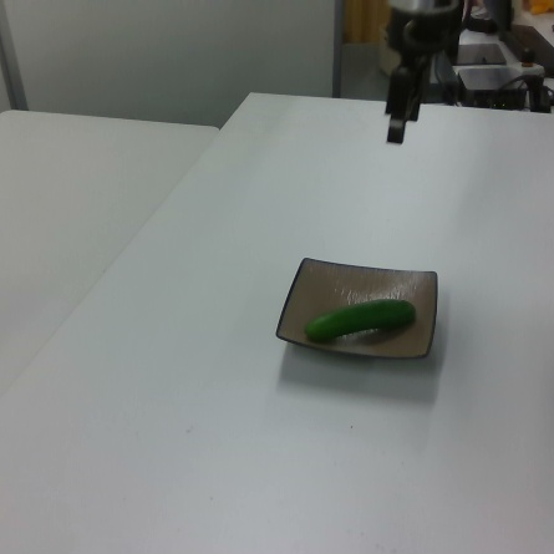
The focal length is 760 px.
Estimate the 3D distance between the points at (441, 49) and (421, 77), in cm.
4.2
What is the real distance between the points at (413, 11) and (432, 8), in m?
0.03
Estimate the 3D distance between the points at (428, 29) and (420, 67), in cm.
5.9
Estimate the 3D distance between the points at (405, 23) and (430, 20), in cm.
3.0
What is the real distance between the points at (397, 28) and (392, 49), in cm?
2.8
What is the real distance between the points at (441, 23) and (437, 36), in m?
0.02
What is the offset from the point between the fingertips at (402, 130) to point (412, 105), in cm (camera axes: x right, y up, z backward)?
1.9, 4.0, -2.0
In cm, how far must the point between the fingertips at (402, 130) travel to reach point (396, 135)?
5.6
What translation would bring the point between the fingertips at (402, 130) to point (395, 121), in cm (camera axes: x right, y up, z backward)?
-2.5, -0.2, 6.0
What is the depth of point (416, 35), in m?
0.95
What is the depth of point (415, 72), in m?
0.98
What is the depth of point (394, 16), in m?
0.97
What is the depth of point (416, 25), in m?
0.95
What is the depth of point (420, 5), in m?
0.93
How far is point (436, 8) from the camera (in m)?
0.93
